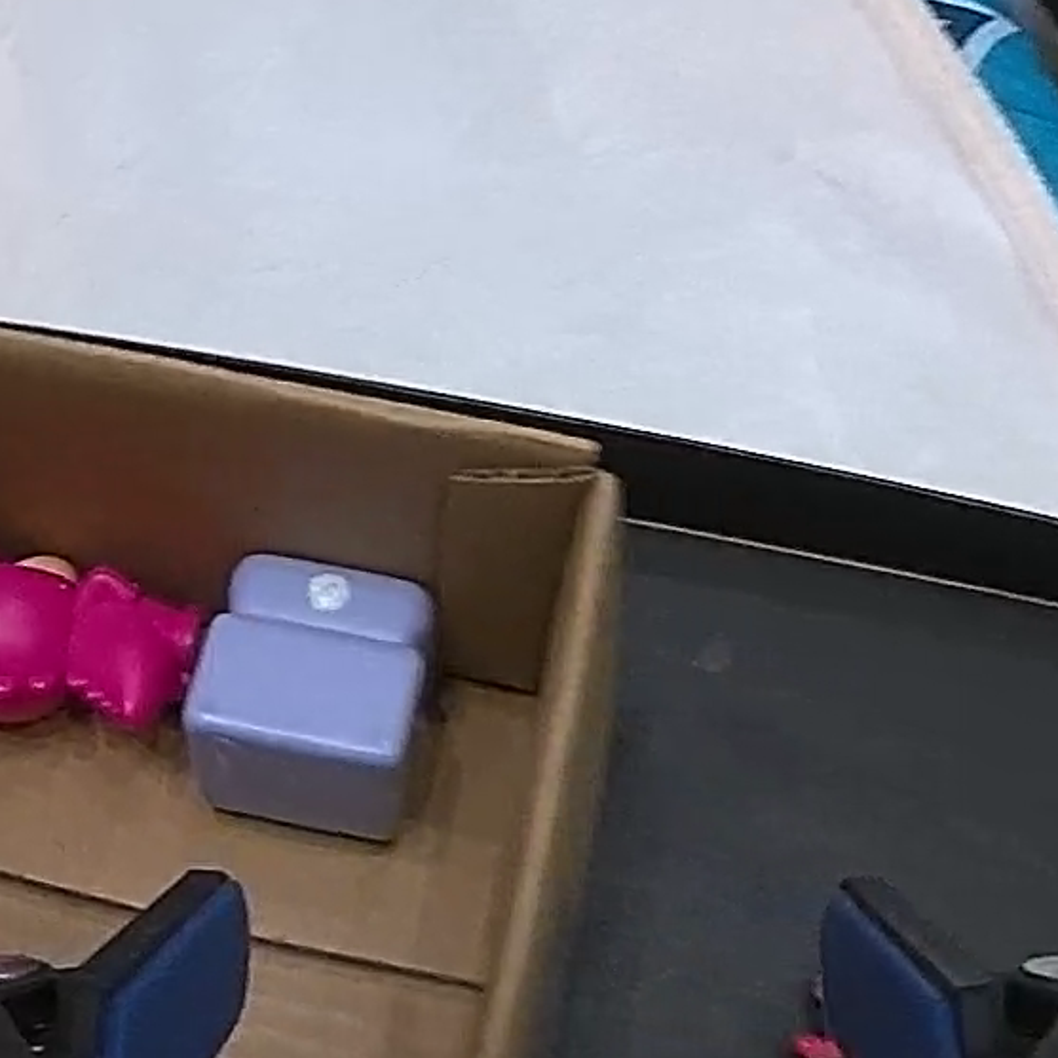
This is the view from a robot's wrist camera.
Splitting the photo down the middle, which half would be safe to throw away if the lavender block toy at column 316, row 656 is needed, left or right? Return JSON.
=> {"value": "right"}
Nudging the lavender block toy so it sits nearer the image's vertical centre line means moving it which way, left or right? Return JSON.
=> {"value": "right"}
